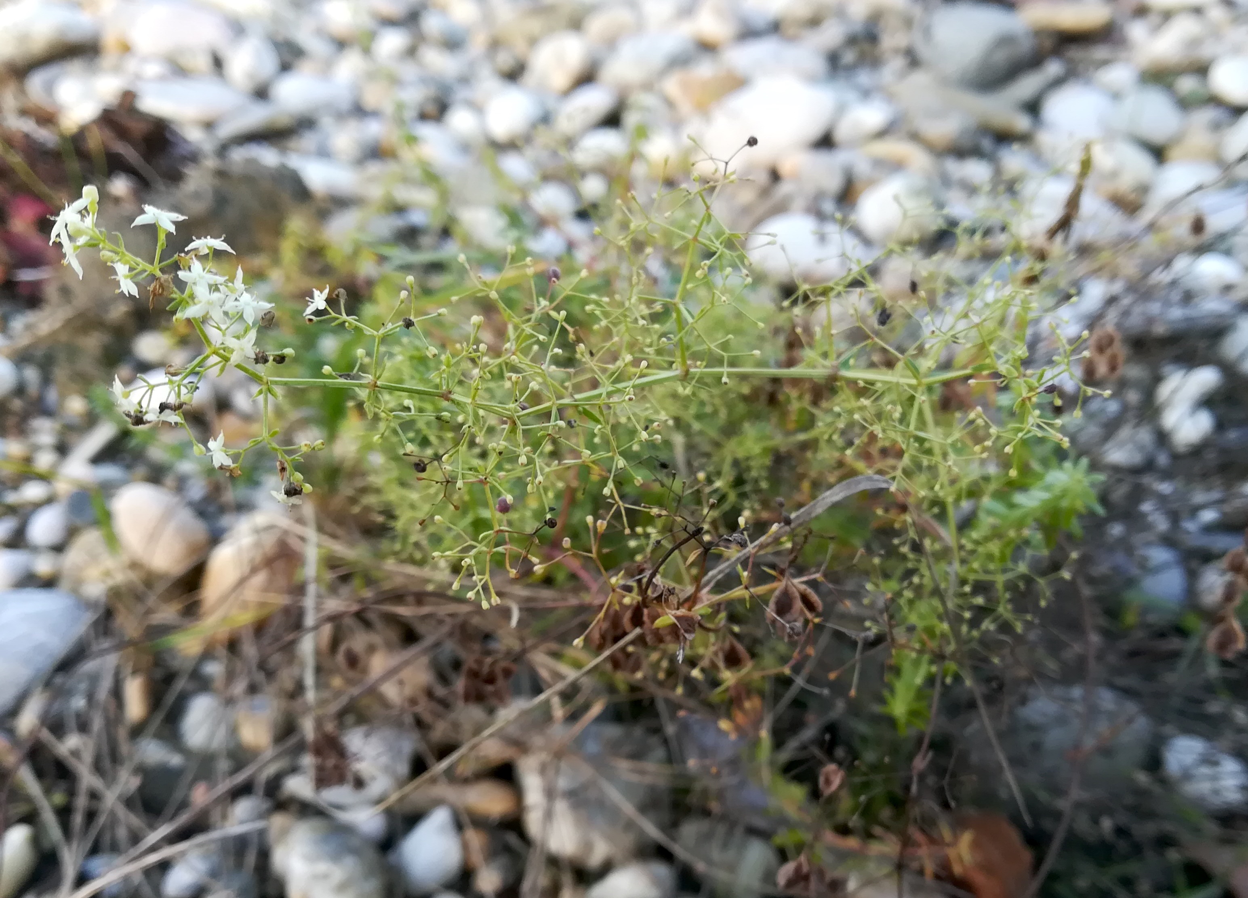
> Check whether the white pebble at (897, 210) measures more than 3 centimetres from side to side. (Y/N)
N
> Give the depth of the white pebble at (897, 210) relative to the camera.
23.1 centimetres
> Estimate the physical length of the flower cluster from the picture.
3.4 centimetres
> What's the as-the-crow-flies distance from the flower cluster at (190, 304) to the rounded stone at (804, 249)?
14.7 centimetres
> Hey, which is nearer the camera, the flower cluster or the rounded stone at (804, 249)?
the flower cluster
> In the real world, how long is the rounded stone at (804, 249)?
2.4 centimetres
